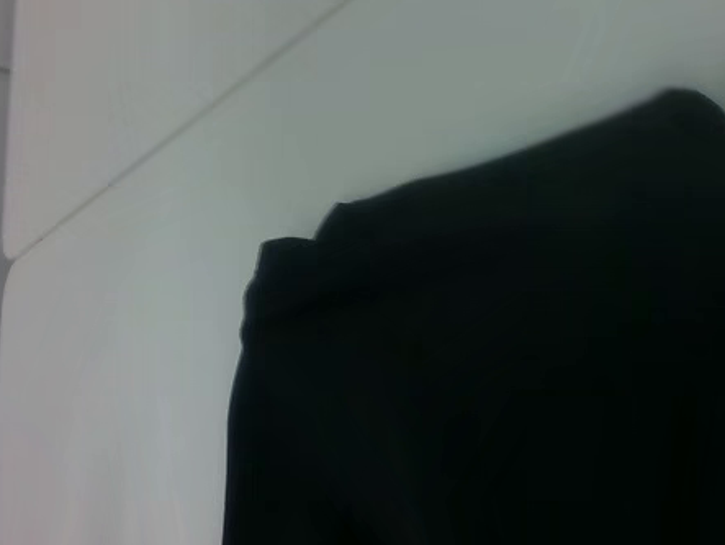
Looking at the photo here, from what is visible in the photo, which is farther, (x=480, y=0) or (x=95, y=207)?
(x=95, y=207)

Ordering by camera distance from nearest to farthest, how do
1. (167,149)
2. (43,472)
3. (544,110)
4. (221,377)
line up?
(544,110), (221,377), (167,149), (43,472)

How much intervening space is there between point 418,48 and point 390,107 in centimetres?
2.7

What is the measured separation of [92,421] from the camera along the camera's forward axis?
25.09 inches

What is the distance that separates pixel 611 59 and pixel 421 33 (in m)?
0.108

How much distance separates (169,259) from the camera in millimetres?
574

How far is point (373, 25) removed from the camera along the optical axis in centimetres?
43.1

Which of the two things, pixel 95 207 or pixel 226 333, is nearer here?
pixel 226 333

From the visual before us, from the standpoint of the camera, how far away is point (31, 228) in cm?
79.1

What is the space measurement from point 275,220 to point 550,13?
0.188m

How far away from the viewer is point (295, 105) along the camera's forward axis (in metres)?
0.479

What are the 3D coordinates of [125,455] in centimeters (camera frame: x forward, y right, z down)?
(58.9, -13.7, 10.6)

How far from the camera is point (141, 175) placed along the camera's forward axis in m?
0.625

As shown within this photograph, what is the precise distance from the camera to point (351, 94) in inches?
17.31

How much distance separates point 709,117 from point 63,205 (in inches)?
22.12

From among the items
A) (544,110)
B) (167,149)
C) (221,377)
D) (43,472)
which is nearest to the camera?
(544,110)

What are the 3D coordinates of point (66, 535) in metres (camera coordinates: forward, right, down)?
(0.649, -0.187, 0.167)

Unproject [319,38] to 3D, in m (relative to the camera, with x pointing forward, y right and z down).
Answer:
(0.469, -0.020, -0.110)

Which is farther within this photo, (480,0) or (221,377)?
(221,377)

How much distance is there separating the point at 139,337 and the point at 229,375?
0.119 m

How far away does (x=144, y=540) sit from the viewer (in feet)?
1.817

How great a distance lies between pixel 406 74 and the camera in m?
0.406

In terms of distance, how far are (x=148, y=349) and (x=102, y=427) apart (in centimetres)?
7.5
